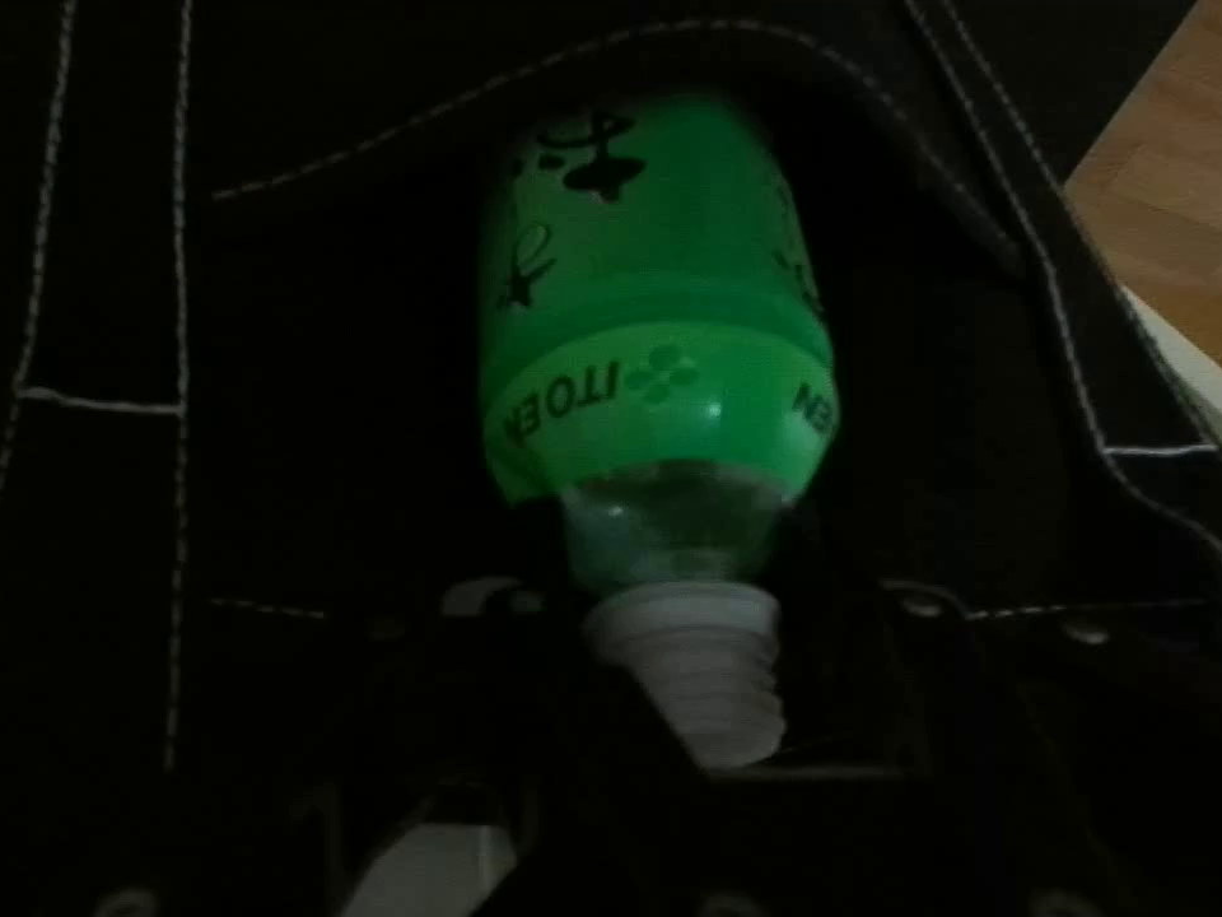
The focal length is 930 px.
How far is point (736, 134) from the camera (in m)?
0.175
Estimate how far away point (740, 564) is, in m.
0.144
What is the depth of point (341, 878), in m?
0.101
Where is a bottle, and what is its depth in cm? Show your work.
Position in the image: (658, 392)
Edges: (487, 454), (836, 415)
Size in the image = √((836 − 487)² + (454 − 415)²) = 351 px
Real size ≈ 5.9 cm
Distance = focal length × real size / size in the image = 930 × 5.9 / 351 = 15.6 cm
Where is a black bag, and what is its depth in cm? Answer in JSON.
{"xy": [105, 208], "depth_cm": 17.5}
